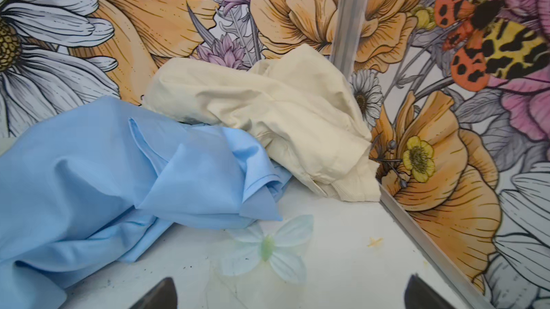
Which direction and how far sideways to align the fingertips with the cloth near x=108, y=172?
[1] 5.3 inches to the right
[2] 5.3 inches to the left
[2]
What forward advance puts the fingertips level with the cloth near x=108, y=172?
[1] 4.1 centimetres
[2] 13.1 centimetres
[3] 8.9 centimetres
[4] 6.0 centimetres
[3]
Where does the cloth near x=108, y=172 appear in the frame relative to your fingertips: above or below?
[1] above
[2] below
[1]
